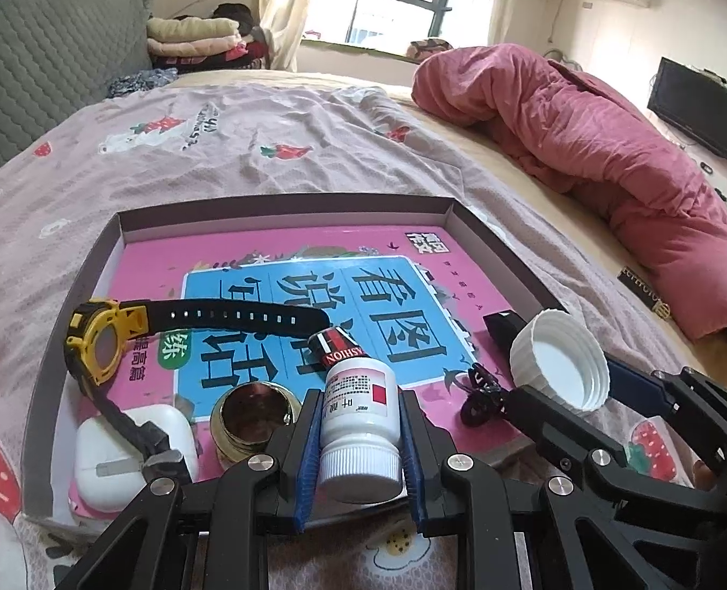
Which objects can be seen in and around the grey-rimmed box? A black and yellow watch, a white rounded case, a gold-coloured round object, a white bottle, a white ribbed cap and a small black clip are visible.
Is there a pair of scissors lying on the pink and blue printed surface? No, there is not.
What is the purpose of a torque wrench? A torque wrench is used to tighten a bolt or nut to a specified torque.
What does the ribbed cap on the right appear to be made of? White plastic.
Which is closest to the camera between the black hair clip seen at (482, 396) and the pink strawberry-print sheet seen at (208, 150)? The black hair clip
